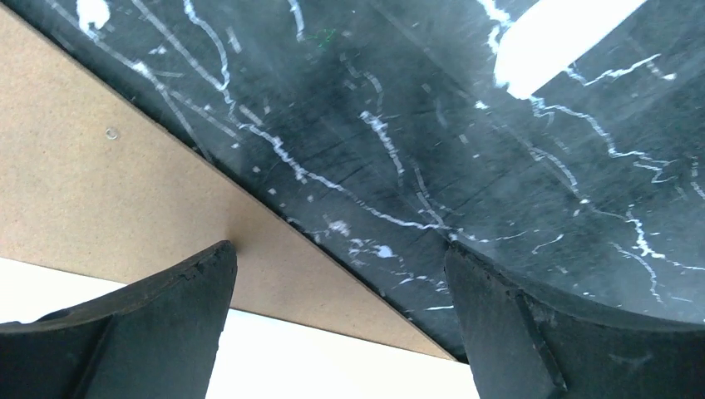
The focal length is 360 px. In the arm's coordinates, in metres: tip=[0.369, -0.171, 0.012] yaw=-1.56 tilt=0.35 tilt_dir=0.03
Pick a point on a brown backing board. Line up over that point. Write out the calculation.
Brown backing board: pixel (115, 205)
Where the gripper would land: (340, 243)
Offset right in the image ≈ -0.089 m
Offset up in the image ≈ 0.019 m
Image right, in the arm's axes = (cos(yaw), sin(yaw)) = (cos(-1.56), sin(-1.56)) = (0.011, -1.000)
Image up, in the arm's axes = (-sin(yaw), cos(yaw)) = (1.000, 0.011)
Move = offset right · image right + offset up · image up = -0.089 · (0.011, -1.000) + 0.019 · (1.000, 0.011) = (0.018, 0.089) m
Goal = tip + move = (0.369, -0.171) + (0.018, 0.089) = (0.387, -0.082) m
Length of the move = √(0.018² + 0.089²) = 0.091 m
Lined up already (within 0.02 m)? 0.091 ≥ 0.02, so no
